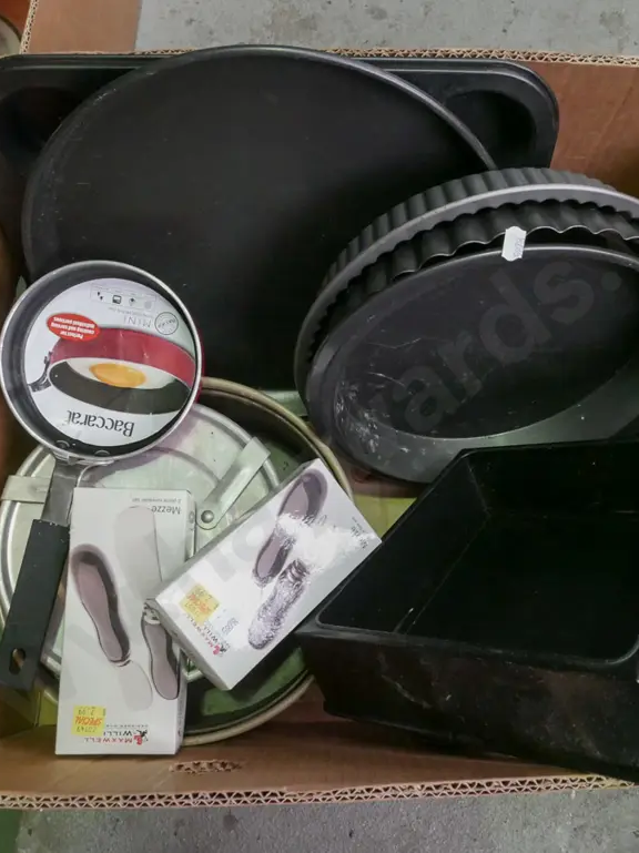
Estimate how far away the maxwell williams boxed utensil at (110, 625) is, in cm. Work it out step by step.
Edge pixels: (132, 489), (119, 755)
Physical size: about 16.0 cm
Size in pixels = sqrt((132 - 119)^2 + (755 - 489)^2) = 266 px
Focal length: about 790 px
Distance = focal length * physical size / size in pixels = 790 * 16.0 / 266 = 47.5 cm
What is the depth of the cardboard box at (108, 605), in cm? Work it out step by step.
Edge pixels: (130, 489), (118, 755)
Physical size: about 15.9 cm
Size in pixels = sqrt((130 - 118)^2 + (755 - 489)^2) = 266 px
Distance = focal length * physical size / size in pixels = 790 * 15.9 / 266 = 47.2 cm
